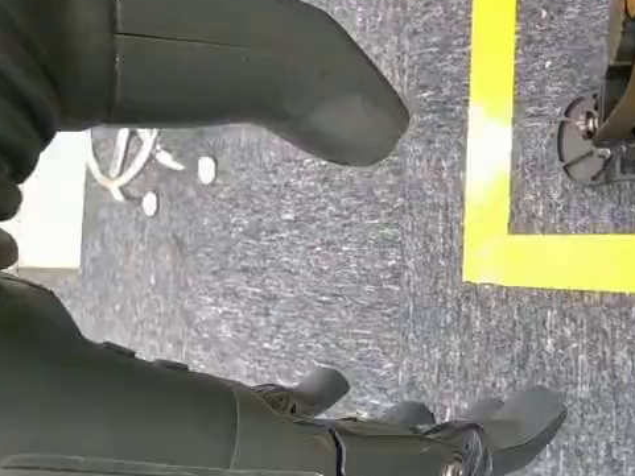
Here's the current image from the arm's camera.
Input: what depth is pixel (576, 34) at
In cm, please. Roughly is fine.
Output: 64 cm
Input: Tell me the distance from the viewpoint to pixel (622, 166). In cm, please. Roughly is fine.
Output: 58 cm
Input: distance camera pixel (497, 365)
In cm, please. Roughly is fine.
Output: 68 cm
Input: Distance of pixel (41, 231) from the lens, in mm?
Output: 1609 mm
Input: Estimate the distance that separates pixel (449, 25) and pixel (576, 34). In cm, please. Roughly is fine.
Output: 19 cm
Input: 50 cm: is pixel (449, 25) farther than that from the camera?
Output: yes
